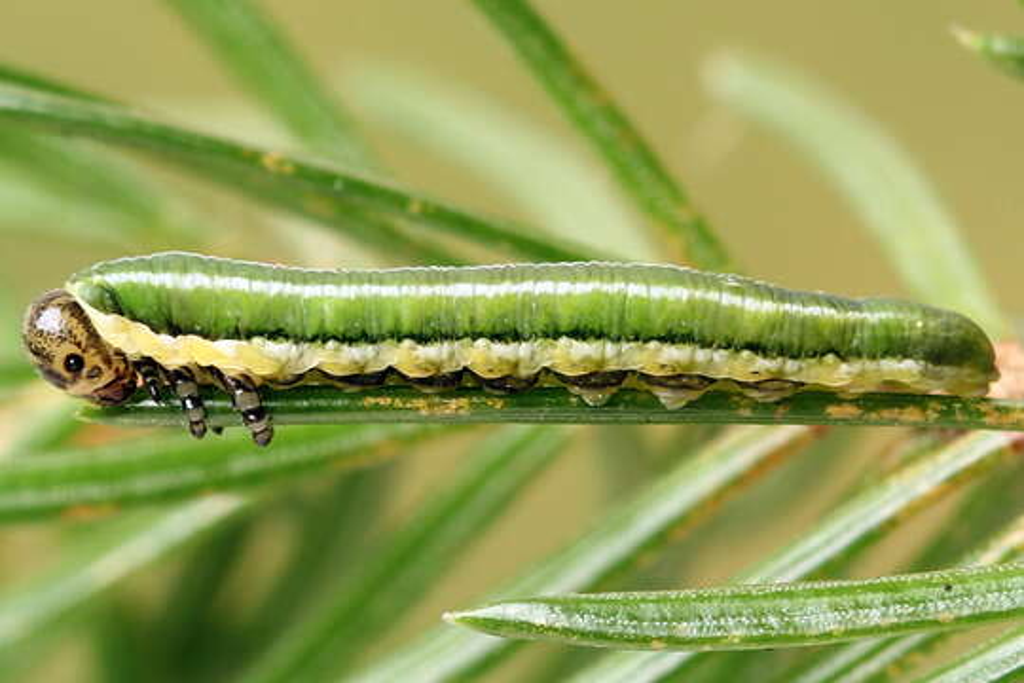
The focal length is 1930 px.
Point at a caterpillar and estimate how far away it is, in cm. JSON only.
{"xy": [478, 336], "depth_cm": 4.0}
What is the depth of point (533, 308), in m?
0.040
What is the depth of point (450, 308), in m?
0.040
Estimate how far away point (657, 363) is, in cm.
4.0
